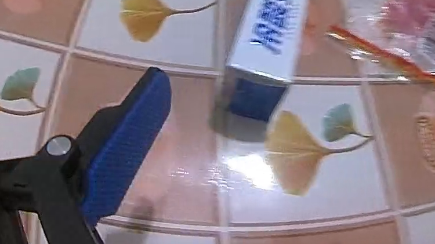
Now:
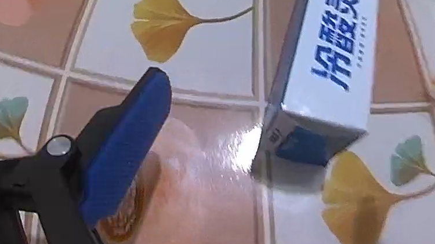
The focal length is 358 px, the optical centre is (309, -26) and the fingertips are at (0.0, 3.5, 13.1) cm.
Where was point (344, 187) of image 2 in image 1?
[284, 140]
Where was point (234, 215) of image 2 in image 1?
[195, 156]
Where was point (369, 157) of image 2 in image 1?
[305, 118]
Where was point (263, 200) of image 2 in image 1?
[218, 146]
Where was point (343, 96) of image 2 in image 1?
[273, 58]
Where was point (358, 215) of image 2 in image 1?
[295, 162]
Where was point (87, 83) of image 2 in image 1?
[87, 57]
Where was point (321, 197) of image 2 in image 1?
[265, 145]
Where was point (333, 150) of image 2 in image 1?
[272, 106]
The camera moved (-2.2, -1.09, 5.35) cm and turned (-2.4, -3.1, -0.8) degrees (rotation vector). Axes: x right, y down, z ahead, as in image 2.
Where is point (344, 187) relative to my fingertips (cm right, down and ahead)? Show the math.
Match in image 1: (284, 140)
Lens distortion: too large to triangulate
Depth: about 14.5 cm
Right of the camera: about 1.6 cm
Down from the camera: about 9.9 cm
Offset = (right, down, depth) - fingertips = (1.6, 9.9, 14.5) - (0.0, 3.5, 13.1) = (1.6, 6.4, 1.4) cm
If I closed now, would that point be between the fingertips? no
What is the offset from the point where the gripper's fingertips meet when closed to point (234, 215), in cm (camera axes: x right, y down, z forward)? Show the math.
Match in image 1: (195, 156)
Lens distortion: too large to triangulate
Depth: about 12.4 cm
Right of the camera: about -3.2 cm
Down from the camera: about 10.2 cm
Offset = (right, down, depth) - fingertips = (-3.2, 10.2, 12.4) - (0.0, 3.5, 13.1) = (-3.2, 6.7, -0.7) cm
If I closed now, would that point be between the fingertips? no
